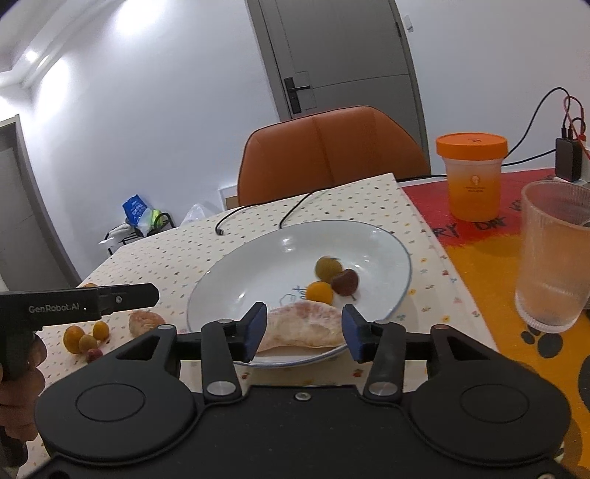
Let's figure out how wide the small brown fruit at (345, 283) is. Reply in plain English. The small brown fruit at (345, 283) is roughly 2.5 cm across.
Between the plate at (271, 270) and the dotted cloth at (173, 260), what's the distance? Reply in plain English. The direct distance between the plate at (271, 270) and the dotted cloth at (173, 260) works out to 22.7 cm.
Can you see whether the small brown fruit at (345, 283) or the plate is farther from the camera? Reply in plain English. Checking the small brown fruit at (345, 283) against the plate, the farther from the camera turns out to be the plate.
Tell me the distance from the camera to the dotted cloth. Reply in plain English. The dotted cloth has a depth from the camera of 43.8 cm.
